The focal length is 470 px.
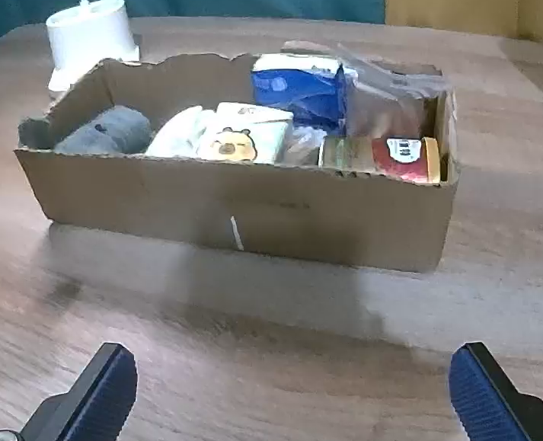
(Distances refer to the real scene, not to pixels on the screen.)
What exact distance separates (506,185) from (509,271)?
3.21 inches

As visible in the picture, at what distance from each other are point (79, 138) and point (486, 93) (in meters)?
0.347

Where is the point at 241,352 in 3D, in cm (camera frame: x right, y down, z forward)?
(-1.5, 6.5, 22.5)

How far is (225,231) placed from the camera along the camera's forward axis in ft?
0.866

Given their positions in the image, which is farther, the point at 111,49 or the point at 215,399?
the point at 111,49

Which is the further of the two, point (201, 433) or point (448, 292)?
point (448, 292)

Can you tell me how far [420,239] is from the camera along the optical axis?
23.0cm

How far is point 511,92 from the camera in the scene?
392 mm

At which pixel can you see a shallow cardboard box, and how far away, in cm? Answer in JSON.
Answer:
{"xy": [238, 209], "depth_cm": 24.6}

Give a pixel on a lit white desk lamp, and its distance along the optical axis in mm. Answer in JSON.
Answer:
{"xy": [90, 30], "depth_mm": 445}

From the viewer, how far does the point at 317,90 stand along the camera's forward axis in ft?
0.930

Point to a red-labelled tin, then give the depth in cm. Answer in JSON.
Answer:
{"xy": [402, 159], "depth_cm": 22.9}

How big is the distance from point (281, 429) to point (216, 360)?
0.049 meters

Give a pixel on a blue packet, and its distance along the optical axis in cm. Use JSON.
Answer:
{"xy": [295, 91], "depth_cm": 28.9}

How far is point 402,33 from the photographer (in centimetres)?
51.1

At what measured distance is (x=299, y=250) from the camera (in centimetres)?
25.9

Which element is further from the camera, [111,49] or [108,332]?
[111,49]

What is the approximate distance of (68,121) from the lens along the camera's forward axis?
0.311 metres

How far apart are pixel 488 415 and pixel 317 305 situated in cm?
15.6

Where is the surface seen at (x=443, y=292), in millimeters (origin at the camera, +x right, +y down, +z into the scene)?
(92, 39, 237)

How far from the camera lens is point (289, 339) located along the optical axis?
0.227 m
